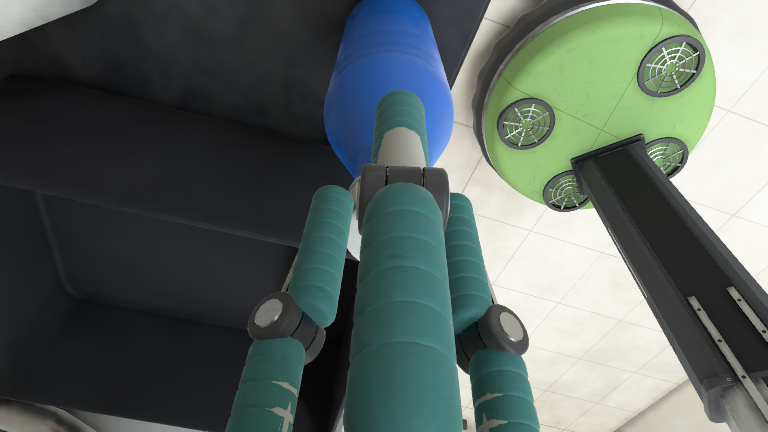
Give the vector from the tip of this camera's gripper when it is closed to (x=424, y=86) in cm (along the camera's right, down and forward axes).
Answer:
(1.5, -5.4, 6.7)

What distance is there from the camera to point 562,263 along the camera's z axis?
5.458 feet

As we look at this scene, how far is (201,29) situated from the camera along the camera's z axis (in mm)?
346

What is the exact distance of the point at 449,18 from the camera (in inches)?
13.06

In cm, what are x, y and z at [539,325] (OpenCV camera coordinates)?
(67.8, 47.7, 189.3)

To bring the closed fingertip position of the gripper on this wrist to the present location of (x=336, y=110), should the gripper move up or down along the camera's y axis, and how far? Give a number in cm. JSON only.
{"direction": "up", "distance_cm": 4.4}

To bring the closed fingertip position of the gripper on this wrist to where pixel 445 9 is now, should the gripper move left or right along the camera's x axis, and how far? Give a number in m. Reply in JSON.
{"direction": "right", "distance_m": 0.043}

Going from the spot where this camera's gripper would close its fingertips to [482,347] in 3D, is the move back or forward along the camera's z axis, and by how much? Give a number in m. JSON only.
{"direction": "back", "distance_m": 0.024}

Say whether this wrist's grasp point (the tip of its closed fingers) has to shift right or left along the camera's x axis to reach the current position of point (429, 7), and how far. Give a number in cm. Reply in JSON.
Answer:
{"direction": "right", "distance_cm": 3.1}

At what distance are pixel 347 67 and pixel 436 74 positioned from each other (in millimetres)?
43

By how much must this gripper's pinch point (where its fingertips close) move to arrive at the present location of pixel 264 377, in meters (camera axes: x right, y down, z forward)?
(-0.030, 0.041, -0.034)

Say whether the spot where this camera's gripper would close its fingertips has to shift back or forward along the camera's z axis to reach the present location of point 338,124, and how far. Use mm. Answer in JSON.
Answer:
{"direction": "forward", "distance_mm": 69}

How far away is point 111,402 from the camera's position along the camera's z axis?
18.21 inches

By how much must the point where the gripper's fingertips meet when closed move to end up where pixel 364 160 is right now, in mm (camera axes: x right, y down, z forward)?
(-11, -17, 43)

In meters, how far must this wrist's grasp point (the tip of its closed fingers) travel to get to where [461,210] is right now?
0.022

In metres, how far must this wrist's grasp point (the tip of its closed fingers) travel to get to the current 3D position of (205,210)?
0.206

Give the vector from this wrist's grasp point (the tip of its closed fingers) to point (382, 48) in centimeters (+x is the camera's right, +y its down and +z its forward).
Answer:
(-0.4, -7.6, 8.0)

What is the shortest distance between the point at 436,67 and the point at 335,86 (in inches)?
2.02

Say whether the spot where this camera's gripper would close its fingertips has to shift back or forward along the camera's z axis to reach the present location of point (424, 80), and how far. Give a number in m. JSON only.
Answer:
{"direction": "forward", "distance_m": 0.069}

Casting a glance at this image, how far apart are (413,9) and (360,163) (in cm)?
16.6
